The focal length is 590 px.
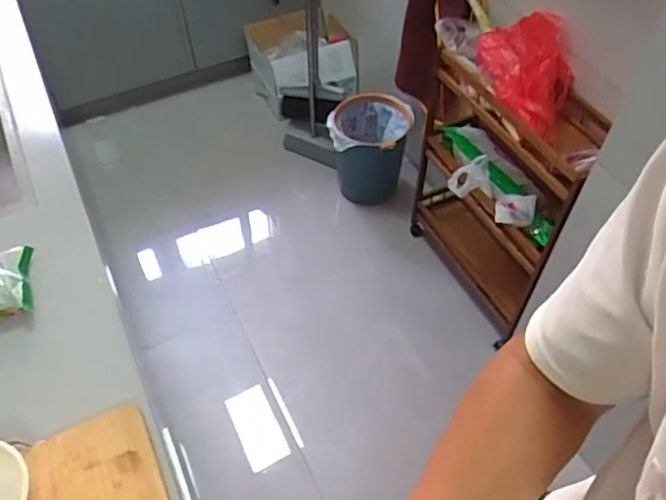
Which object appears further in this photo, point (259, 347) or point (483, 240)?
point (483, 240)

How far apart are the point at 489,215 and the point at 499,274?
0.33 meters

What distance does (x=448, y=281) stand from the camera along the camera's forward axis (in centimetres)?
182.7

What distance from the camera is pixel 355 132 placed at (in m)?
1.96

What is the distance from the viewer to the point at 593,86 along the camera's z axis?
4.396ft

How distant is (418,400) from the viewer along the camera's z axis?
1648mm

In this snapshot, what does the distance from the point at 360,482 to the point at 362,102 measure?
47.54 inches

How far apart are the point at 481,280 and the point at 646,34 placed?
2.517 feet

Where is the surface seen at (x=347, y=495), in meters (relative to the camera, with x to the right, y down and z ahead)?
(0.039, 0.633, 1.521)

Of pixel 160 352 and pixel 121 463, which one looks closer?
pixel 121 463

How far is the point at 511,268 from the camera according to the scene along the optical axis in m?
1.74

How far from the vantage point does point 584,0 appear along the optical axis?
131.7 cm

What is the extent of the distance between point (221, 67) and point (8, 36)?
3.815ft

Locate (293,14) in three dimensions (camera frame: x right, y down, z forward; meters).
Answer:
(-0.166, -0.985, 2.461)

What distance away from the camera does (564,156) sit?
1.24m

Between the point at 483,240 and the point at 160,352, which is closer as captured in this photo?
the point at 160,352

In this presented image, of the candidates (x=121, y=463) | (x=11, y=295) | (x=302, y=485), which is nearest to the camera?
(x=121, y=463)

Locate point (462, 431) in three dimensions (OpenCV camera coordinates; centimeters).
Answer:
(10.0, 14.0, 45.3)

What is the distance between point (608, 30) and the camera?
1.32 meters

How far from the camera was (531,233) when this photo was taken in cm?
142.2

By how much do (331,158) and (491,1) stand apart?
2.925 feet

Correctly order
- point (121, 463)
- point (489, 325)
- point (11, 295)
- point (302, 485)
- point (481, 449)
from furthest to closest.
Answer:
point (489, 325)
point (302, 485)
point (11, 295)
point (121, 463)
point (481, 449)

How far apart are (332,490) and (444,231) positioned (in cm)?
82.8
